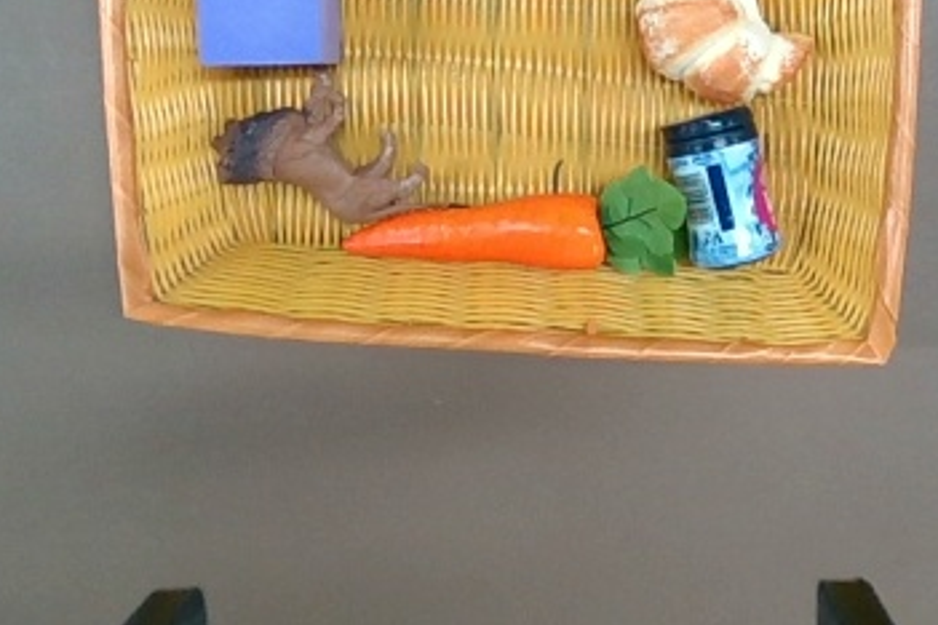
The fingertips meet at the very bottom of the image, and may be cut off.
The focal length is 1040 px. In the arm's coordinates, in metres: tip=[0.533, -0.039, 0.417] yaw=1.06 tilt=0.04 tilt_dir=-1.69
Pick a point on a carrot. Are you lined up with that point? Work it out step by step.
Carrot: at (546, 231)
Going straight down, the gripper lands at: (588, 241)
Gap right in the picture ≈ -0.022 m
Gap up in the picture ≈ 0.005 m
Picture right, in the arm's axes = (cos(yaw), sin(yaw)) = (cos(1.06), sin(1.06)) = (0.489, 0.872)
Picture up, in the arm's axes = (-sin(yaw), cos(yaw)) = (-0.872, 0.489)
Move = gap right × picture right + gap up × picture up = -0.022 × (0.489, 0.872) + 0.005 × (-0.872, 0.489) = (-0.015, -0.017) m
Goal = tip + move = (0.533, -0.039) + (-0.015, -0.017) = (0.518, -0.056) m
Length of the move = √((-0.015)² + (-0.017)²) = 0.023 m
Lined up (within 0.02 m)? 0.023 ≥ 0.02, so no
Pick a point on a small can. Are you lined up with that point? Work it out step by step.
Small can: at (714, 150)
Going straight down, the gripper lands at: (588, 241)
Gap right in the picture ≈ 0.065 m
Gap up in the picture ≈ 0.046 m
Picture right, in the arm's axes = (cos(yaw), sin(yaw)) = (cos(1.06), sin(1.06)) = (0.489, 0.872)
Picture up, in the arm's axes = (-sin(yaw), cos(yaw)) = (-0.872, 0.489)
Move = gap right × picture right + gap up × picture up = 0.065 × (0.489, 0.872) + 0.046 × (-0.872, 0.489) = (-0.008, 0.079) m
Goal = tip + move = (0.533, -0.039) + (-0.008, 0.079) = (0.525, 0.040) m
Length of the move = √((-0.008)² + 0.079²) = 0.079 m
Lined up (within 0.02 m)? 0.079 ≥ 0.02, so no
